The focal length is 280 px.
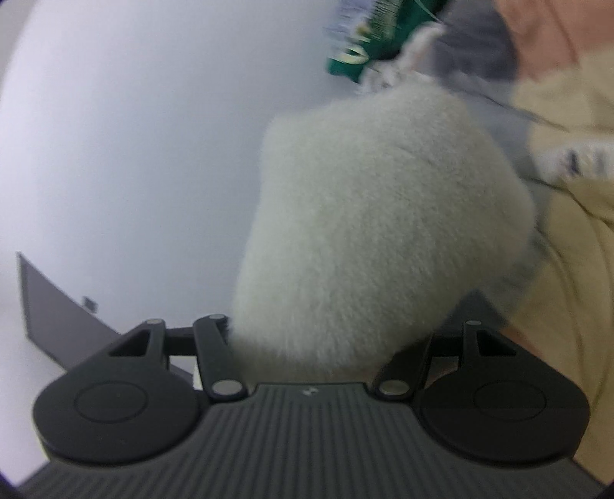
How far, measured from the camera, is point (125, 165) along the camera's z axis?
1.006 m

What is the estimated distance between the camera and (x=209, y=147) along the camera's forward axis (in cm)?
102.1

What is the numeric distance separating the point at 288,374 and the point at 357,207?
0.180ft

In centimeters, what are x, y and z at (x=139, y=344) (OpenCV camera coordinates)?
(-5.5, 3.3, 7.6)

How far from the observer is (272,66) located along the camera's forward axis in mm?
931

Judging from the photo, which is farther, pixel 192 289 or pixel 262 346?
pixel 192 289

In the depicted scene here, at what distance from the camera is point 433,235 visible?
7.8 centimetres

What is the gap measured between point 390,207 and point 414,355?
0.042 metres

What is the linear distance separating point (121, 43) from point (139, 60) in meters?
0.152

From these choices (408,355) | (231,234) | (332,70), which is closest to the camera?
(408,355)

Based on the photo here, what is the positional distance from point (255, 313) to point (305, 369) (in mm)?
24

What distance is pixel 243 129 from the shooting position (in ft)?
3.316

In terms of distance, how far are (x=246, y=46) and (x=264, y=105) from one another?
10.14 inches

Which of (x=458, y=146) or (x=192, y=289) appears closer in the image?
(x=458, y=146)

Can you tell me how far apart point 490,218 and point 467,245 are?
0.042ft

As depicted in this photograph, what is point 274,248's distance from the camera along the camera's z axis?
9.0cm

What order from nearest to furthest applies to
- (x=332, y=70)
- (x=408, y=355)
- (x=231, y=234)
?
(x=408, y=355)
(x=332, y=70)
(x=231, y=234)

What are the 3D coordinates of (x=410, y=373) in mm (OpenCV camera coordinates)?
(24, 33, 63)

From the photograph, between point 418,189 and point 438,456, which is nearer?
point 438,456

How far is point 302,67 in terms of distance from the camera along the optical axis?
3.090 ft

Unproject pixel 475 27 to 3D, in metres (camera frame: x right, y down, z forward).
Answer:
(0.157, -0.207, 0.185)

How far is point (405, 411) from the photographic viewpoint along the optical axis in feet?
0.161

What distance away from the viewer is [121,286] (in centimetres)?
120.9
